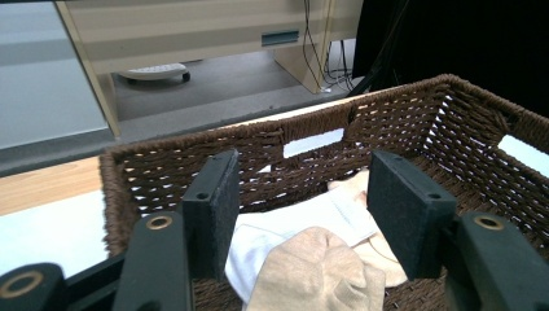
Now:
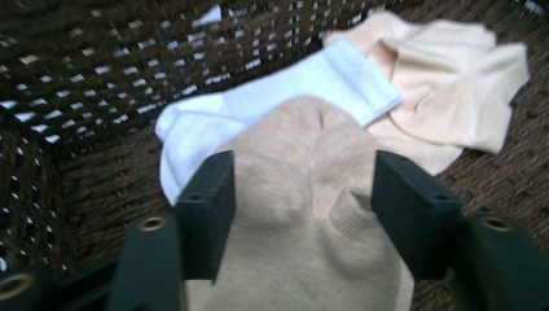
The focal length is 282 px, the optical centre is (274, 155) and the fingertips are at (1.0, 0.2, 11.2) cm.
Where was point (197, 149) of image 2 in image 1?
[250, 249]
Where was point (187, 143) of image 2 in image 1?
[244, 245]
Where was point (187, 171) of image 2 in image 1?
[243, 263]
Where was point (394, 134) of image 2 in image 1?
[371, 253]
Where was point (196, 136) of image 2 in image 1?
[249, 241]
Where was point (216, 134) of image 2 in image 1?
[262, 241]
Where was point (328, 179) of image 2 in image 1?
[332, 274]
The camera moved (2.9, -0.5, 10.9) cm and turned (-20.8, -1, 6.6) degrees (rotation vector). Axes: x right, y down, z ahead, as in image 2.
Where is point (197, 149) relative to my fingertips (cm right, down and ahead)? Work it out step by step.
In image 1: (250, 249)
Lens distortion: small
Without the rotation = (250, 249) rotated by (20.8, 1, -6.6) degrees = (261, 145)
Shift in x = 261 - 197 = 64 px
Pixels from centre = 261 - 274 = -13 px
Depth = (focal length · move right - pixels from centre · move ahead) / shift = (282 · 2.9 - (-13) · 10.9) / 64 = (817.8 - (-141.7)) / 64 = 959.5 / 64 = 15.0 cm
Right of the camera = (x - centre x) · depth / focal length = (197 - 274) · 15.0 / 282 = -4.1 cm
Down from the camera = (y - centre y) · depth / focal length = (149 - 155) · 15.0 / 282 = -0.3 cm
From the fingertips = (right, down, depth) - fingertips = (-4.1, -0.3, 15.0) - (1.0, 0.2, 11.2) = (-5.1, -0.5, 3.8) cm
Between the fingers? no
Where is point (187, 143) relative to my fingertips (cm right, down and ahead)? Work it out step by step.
In image 1: (244, 245)
Lens distortion: small
Without the rotation = (244, 245) rotated by (20.8, 1, -6.6) degrees = (255, 142)
Shift in x = 255 - 187 = 68 px
Pixels from centre = 255 - 274 = -19 px
Depth = (focal length · move right - pixels from centre · move ahead) / shift = (282 · 2.9 - (-19) · 10.9) / 68 = (817.8 - (-207.1)) / 68 = 1024.9 / 68 = 15.1 cm
Right of the camera = (x - centre x) · depth / focal length = (187 - 274) · 15.1 / 282 = -4.7 cm
Down from the camera = (y - centre y) · depth / focal length = (143 - 155) · 15.1 / 282 = -0.6 cm
From the fingertips = (right, down, depth) - fingertips = (-4.7, -0.6, 15.1) - (1.0, 0.2, 11.2) = (-5.7, -0.8, 3.9) cm
Between the fingers? no
